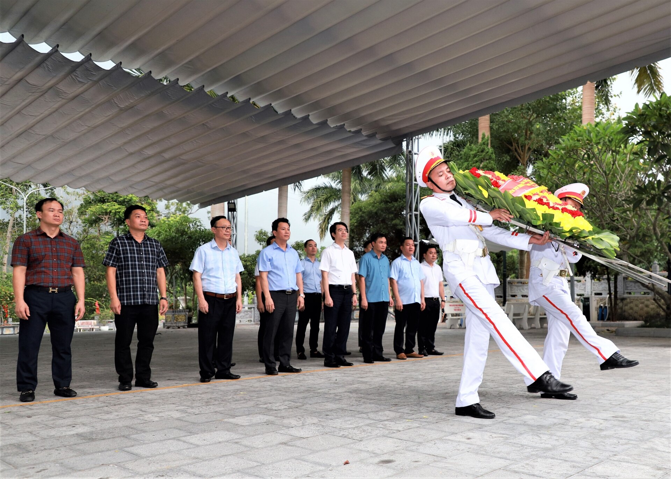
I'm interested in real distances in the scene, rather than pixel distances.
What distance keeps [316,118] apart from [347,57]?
2.78 meters

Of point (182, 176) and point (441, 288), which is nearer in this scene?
point (441, 288)

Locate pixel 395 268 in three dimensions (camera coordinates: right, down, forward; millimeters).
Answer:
(883, 427, 8938)

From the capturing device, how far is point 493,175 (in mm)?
5230

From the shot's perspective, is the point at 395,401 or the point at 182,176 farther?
the point at 182,176

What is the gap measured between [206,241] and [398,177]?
1636 centimetres

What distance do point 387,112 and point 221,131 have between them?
3.07m

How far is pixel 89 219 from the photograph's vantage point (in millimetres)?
28953

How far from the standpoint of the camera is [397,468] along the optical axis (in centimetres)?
315

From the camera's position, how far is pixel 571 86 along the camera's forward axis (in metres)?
9.77

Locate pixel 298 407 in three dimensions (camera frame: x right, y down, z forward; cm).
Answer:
(-30, 136, 492)

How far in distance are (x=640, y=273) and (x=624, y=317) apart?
14.1m

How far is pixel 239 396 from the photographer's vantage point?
18.1ft

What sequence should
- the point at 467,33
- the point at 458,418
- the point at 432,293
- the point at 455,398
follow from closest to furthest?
the point at 458,418 < the point at 455,398 < the point at 467,33 < the point at 432,293

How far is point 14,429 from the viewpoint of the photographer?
4148 mm

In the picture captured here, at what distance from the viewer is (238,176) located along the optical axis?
14914mm

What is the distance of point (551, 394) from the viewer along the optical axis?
16.5 feet

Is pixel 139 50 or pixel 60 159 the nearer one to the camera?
pixel 139 50

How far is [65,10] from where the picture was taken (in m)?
7.10

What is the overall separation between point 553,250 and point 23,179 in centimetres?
1282

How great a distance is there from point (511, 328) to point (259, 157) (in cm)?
933

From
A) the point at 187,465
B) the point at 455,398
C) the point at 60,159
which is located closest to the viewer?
the point at 187,465

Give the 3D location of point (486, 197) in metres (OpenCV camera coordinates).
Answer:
(1.25, -0.35, 5.00)
